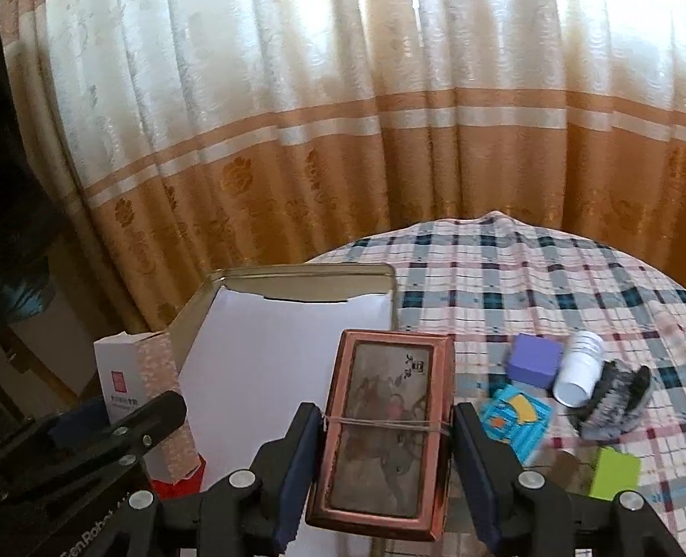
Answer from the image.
depth from camera for the spot at pixel (661, 162)
I need it in cm. Tell me briefly. Roughly 44.8cm.
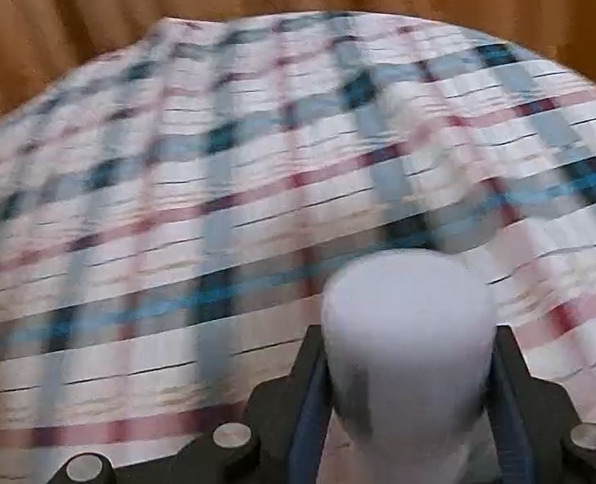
depth from camera for the white bottle seen at (406, 342)
I need it in cm. Tell me briefly. Roughly 9.3cm.
